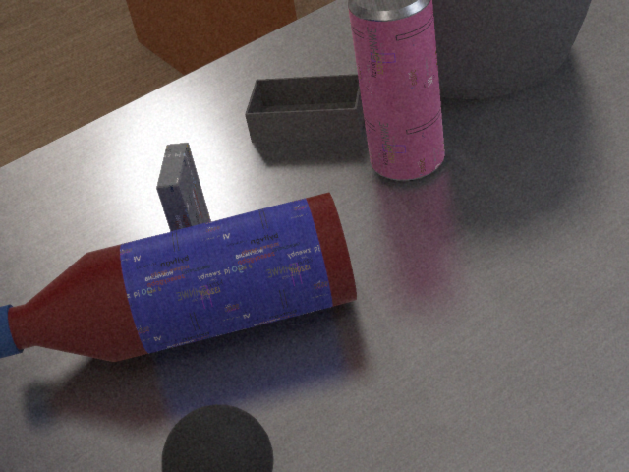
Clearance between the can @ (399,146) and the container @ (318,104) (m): 0.022
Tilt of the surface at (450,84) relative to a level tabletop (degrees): 69
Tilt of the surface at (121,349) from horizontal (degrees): 78
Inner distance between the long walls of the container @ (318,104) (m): 0.044
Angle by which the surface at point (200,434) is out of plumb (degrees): 81
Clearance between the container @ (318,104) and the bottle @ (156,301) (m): 0.124
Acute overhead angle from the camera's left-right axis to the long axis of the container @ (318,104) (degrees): 8
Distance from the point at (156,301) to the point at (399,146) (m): 0.206
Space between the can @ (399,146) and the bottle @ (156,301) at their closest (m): 0.075
